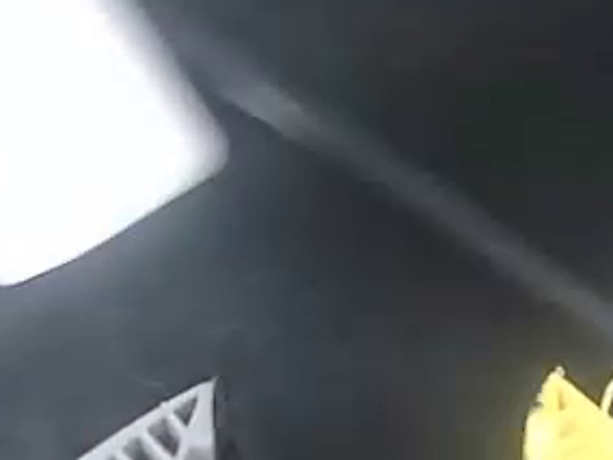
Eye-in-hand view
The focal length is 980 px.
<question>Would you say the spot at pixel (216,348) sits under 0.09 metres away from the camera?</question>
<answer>No</answer>
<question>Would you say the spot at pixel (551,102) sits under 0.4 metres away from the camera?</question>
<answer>Yes</answer>
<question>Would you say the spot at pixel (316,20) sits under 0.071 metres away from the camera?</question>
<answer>No</answer>
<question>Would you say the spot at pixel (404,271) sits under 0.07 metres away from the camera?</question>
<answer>No</answer>
